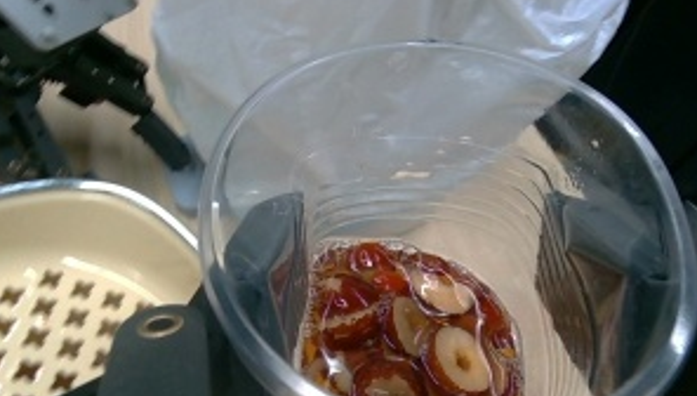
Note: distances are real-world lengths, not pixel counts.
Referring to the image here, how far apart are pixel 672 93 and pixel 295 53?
1542 mm

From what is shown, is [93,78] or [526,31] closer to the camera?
[526,31]

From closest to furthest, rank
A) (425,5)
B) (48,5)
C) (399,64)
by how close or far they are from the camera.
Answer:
(399,64) → (425,5) → (48,5)

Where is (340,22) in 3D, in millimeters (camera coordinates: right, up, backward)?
(-3, 70, -205)

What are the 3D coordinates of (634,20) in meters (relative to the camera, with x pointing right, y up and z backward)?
(0.757, 0.470, -1.302)

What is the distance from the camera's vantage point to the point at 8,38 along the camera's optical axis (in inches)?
10.00

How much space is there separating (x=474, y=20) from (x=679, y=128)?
5.081 ft

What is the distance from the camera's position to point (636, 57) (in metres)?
1.377

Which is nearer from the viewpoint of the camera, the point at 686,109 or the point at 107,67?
the point at 107,67

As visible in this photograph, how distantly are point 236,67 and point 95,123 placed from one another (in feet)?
0.641

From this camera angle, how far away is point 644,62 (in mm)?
1380

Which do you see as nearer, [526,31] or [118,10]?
[526,31]

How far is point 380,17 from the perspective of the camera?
0.664 feet

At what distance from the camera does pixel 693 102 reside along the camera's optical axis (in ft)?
4.570

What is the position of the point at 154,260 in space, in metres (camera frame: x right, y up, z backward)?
(-0.071, -0.023, -0.193)

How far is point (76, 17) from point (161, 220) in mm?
126

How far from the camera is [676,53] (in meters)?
1.319

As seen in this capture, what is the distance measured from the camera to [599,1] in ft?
0.758

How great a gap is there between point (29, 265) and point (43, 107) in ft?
0.761

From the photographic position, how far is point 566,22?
0.224 metres

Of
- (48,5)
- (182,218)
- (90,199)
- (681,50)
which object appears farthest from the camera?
(681,50)

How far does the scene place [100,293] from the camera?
187mm

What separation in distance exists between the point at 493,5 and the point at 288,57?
0.299 feet
